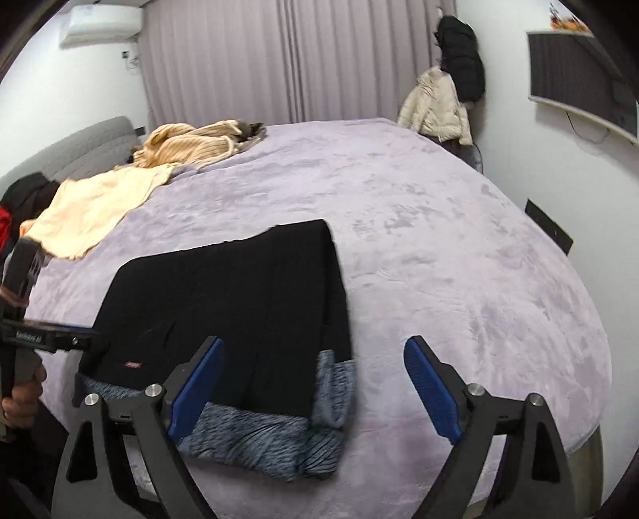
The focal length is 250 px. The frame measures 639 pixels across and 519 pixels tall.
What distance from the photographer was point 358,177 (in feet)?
1.653

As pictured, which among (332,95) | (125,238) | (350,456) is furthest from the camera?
(332,95)

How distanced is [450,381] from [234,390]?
11.9 centimetres

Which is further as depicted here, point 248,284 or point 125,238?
point 125,238

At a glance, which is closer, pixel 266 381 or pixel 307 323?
pixel 266 381

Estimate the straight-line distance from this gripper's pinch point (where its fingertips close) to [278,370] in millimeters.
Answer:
35

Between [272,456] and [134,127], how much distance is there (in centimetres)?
262.0

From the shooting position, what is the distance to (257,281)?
0.645 feet

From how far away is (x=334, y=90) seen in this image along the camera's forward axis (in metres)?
1.508

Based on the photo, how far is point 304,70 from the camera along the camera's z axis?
4.602 feet

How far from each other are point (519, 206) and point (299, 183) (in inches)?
53.81

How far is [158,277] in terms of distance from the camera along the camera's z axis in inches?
8.76

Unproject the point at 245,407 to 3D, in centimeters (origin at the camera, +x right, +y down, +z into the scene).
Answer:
(-3.9, 7.8, 12.3)

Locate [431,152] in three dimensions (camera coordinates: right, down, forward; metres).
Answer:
(0.395, -0.396, 0.676)

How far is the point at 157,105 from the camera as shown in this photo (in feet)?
5.314

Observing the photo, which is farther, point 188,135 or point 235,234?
point 188,135

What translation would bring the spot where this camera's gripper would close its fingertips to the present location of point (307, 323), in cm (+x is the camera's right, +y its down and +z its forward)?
(-0.5, -0.2, 3.5)

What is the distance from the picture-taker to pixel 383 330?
21.0 cm

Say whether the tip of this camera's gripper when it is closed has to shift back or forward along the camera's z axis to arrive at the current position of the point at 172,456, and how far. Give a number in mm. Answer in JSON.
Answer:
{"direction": "back", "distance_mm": 89}

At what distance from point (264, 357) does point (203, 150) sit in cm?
101.3

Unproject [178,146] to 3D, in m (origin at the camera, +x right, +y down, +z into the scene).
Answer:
(-0.584, -0.547, 0.850)

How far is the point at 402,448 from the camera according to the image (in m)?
0.131

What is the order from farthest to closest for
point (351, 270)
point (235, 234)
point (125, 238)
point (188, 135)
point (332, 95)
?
point (332, 95), point (188, 135), point (125, 238), point (235, 234), point (351, 270)

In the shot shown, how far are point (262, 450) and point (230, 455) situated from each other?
0.020 meters

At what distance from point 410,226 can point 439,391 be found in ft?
0.997

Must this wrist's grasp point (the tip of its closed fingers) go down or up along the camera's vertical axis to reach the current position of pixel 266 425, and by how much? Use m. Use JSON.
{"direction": "down", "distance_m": 0.047}

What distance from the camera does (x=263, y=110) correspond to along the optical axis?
1.627m
